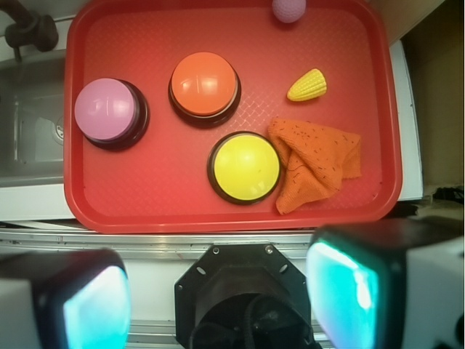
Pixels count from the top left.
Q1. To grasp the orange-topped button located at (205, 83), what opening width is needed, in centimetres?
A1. 7.6cm

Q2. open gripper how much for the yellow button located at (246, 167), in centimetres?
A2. 8.1cm

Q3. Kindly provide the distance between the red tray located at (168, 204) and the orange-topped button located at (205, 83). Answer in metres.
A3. 0.146m

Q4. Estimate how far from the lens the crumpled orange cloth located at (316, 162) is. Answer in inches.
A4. 10.0in

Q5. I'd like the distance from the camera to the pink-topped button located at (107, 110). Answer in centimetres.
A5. 25.9cm

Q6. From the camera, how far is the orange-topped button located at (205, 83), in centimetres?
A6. 25.9cm

